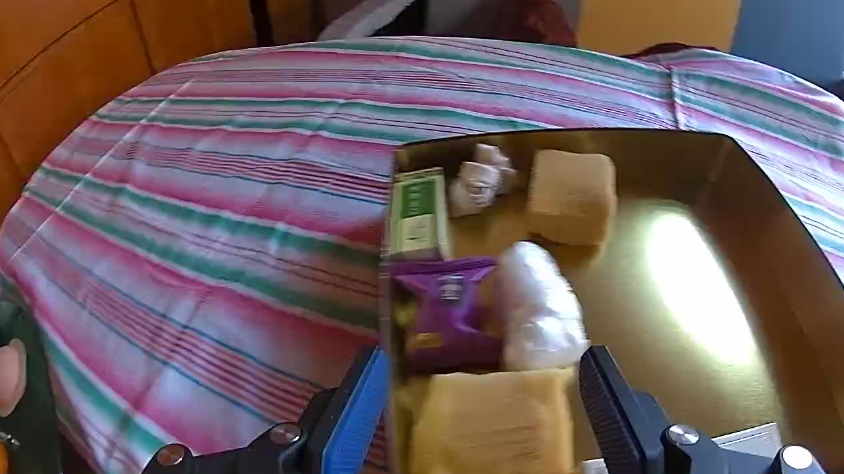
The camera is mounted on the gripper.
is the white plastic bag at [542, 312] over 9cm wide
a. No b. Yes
a.
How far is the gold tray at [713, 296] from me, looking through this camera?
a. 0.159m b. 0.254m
b.
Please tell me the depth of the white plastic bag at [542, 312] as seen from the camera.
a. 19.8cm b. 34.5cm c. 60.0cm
a.
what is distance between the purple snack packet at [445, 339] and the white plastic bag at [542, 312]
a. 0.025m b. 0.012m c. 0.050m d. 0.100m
c.
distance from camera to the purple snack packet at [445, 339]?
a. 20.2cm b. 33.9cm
a.
